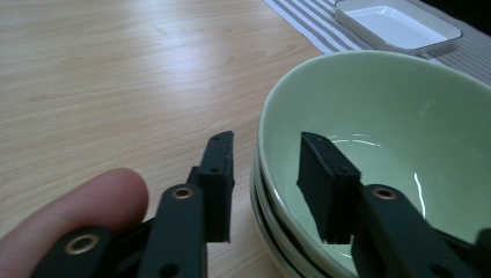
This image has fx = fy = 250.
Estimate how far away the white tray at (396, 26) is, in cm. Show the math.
Actual size ≈ 16.8 cm
Opposite edges: (346, 27), (454, 27)
Apparent size = 454 - 346 = 108 px
Depth = focal length · actual size / apparent size = 250 · 16.8 / 108 = 38.9 cm
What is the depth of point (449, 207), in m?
0.135
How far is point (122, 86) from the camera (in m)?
0.263
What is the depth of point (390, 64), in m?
0.130
